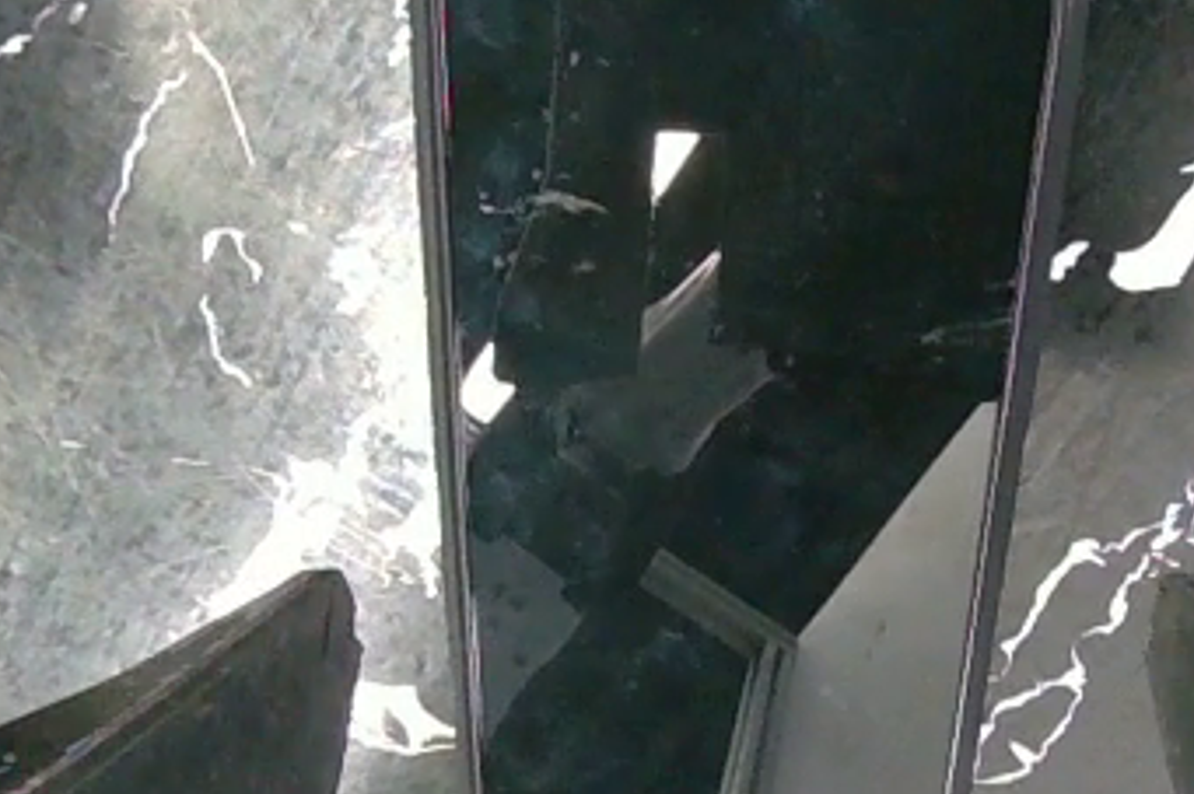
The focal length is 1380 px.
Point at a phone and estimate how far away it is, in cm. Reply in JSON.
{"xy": [744, 96], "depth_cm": 15.6}
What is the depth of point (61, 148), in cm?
17.6
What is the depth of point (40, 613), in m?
0.212
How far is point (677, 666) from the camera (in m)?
0.193
